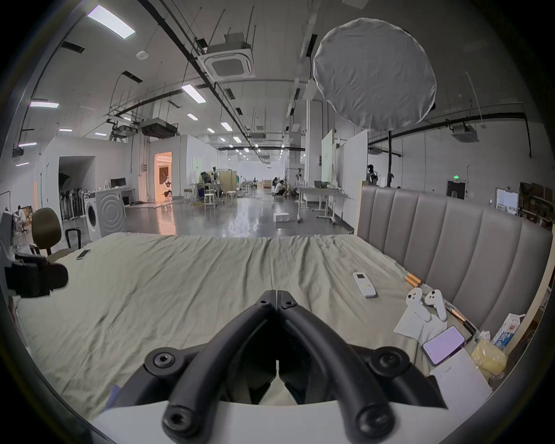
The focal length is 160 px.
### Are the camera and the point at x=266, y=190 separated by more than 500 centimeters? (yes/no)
Yes.

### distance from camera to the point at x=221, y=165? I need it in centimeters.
695 centimeters.

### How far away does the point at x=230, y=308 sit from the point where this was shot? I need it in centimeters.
42 centimeters.

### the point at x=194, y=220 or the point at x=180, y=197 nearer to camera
The point at x=194, y=220.

